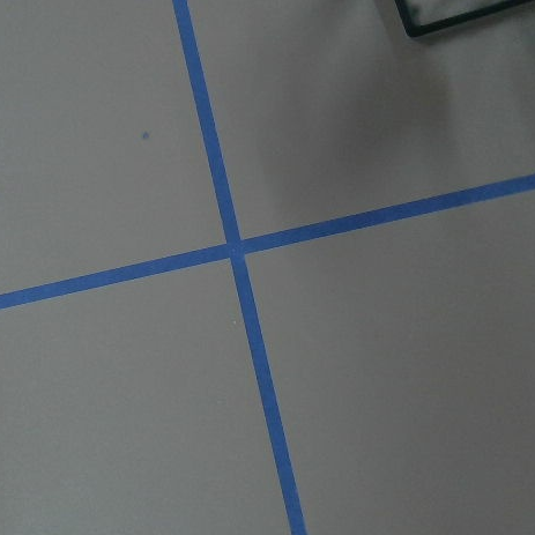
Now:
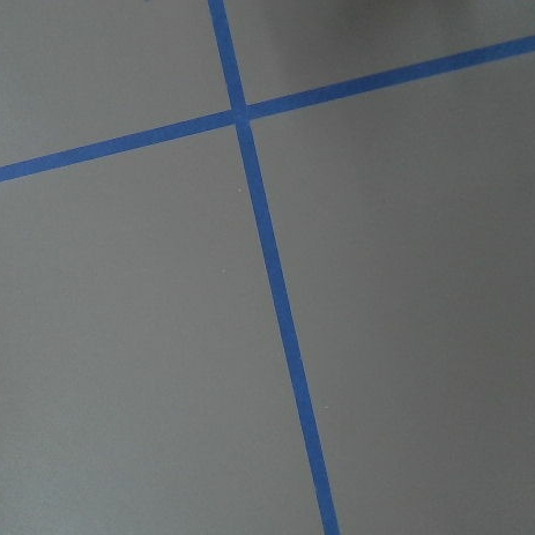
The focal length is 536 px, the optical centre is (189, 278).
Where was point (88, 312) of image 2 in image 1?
[83, 441]
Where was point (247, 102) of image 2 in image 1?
[242, 237]
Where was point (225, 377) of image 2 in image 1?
[221, 509]
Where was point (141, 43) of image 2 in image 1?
[139, 178]
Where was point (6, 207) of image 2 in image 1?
[4, 334]
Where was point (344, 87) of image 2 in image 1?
[336, 224]
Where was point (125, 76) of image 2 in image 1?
[123, 210]
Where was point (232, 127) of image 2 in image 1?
[227, 260]
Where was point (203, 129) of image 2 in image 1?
[200, 262]
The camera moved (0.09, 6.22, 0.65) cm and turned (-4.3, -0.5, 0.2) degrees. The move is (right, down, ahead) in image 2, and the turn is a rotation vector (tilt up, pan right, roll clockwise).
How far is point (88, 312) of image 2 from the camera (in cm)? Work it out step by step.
In image 1: (83, 441)
Lens distortion: small
With the camera's turn undone = (83, 441) rotated by (4.3, 0.5, -0.2) degrees = (90, 398)
Shift in y = 398 - 312 = 86 px
Pixels from centre = 398 - 278 = 120 px
Depth = (focal length * move down - pixels from centre * move ahead) / shift = (536 * 6.22 - 120 * 0.65) / 86 = (3333.92 - 78) / 86 = 3255.92 / 86 = 37.9 cm
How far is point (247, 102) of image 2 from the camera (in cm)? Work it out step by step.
In image 1: (242, 237)
Lens distortion: small
With the camera's turn undone = (242, 237) rotated by (4.3, 0.5, -0.2) degrees = (247, 196)
Shift in y = 196 - 102 = 94 px
Pixels from centre = 196 - 278 = -82 px
Depth = (focal length * move down - pixels from centre * move ahead) / shift = (536 * 6.22 - (-82) * 0.65) / 94 = (3333.92 - (-53.3)) / 94 = 3387.22 / 94 = 36.0 cm
